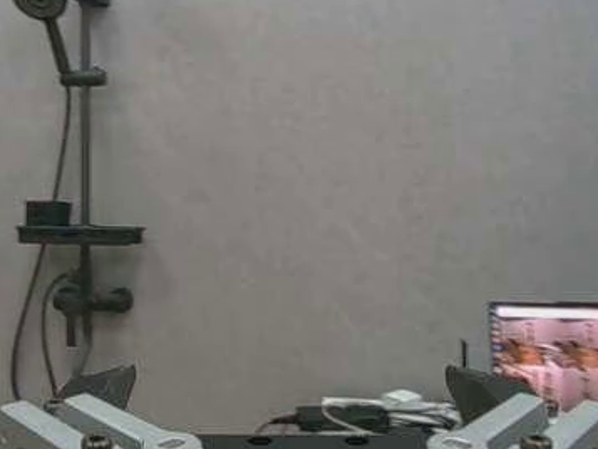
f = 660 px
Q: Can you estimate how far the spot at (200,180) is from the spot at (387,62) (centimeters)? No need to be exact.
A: 51 centimeters
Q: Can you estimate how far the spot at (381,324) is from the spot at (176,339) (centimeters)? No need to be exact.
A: 49 centimeters
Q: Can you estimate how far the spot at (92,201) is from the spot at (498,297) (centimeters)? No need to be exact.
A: 98 centimeters
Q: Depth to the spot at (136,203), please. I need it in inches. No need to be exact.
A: 62 inches
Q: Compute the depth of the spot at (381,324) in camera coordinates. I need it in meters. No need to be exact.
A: 1.54 meters
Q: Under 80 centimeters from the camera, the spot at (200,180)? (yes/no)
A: no
